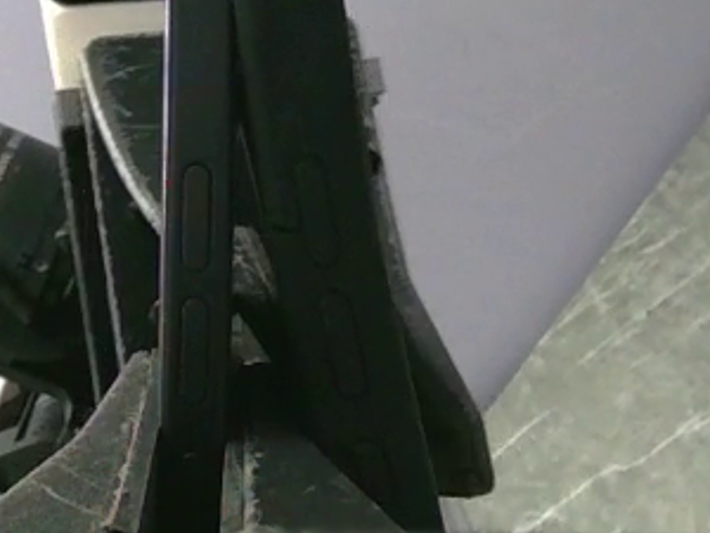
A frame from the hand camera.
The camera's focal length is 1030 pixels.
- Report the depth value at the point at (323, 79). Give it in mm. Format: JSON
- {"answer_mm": 114}
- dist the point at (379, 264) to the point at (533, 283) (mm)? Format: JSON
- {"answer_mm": 681}
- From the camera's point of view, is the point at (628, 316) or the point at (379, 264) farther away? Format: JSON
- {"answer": "point at (628, 316)"}
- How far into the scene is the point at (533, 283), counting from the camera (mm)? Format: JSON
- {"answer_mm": 784}
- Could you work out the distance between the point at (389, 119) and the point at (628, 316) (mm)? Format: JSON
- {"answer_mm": 208}
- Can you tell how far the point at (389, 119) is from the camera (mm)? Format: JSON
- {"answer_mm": 724}
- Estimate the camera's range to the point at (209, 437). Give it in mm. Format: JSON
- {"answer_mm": 108}
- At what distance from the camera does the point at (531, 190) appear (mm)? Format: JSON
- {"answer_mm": 754}
